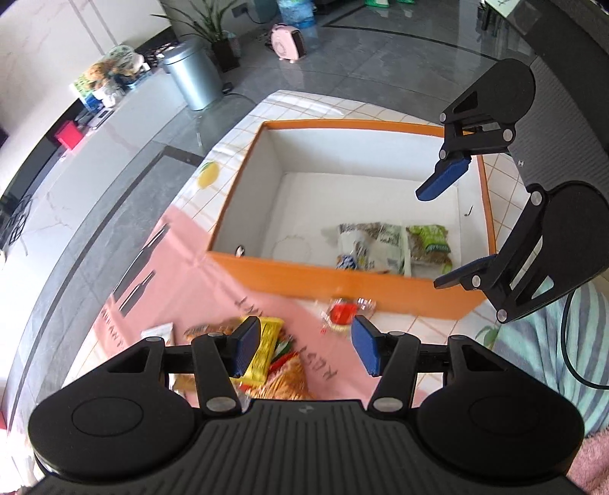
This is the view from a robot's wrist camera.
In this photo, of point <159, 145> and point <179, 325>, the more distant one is point <159, 145>.
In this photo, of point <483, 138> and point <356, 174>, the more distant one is point <356, 174>.
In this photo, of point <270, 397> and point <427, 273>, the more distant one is point <427, 273>.
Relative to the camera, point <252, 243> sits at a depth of 38.5 cm.
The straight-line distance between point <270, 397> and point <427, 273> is 23.6 cm.
